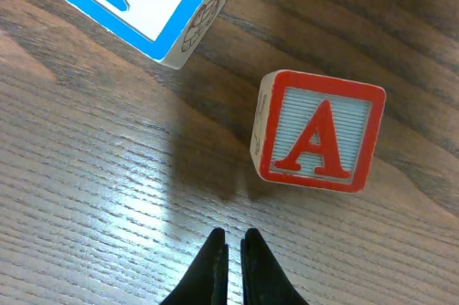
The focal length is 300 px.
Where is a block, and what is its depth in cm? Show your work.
Location: (318, 114)
Opposite edges: (307, 186), (325, 76)
Apparent span = sqrt((325 - 307)^2 + (186 - 76)^2) = 111 px
Actual span ≈ 2.9 cm
Distance from the camera = focal length * actual span / apparent span = 300 * 2.9 / 111 = 7.8 cm
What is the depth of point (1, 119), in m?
0.105
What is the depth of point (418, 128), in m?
0.107
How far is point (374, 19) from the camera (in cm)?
10.0
